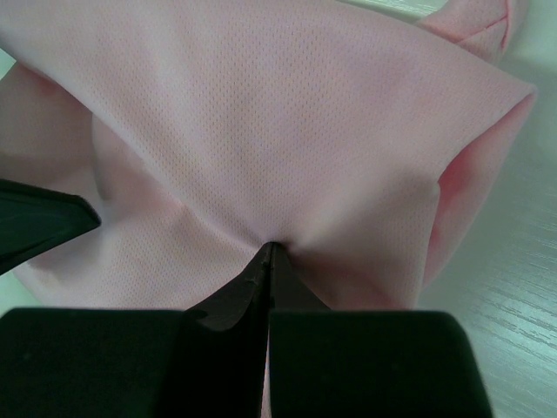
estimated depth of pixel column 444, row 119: 9.3 centimeters
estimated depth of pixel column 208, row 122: 11.9 centimeters
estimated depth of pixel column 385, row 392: 2.9 centimeters
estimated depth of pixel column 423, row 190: 9.7 centimeters
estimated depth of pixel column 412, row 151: 9.7 centimeters
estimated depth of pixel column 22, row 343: 3.2 centimeters
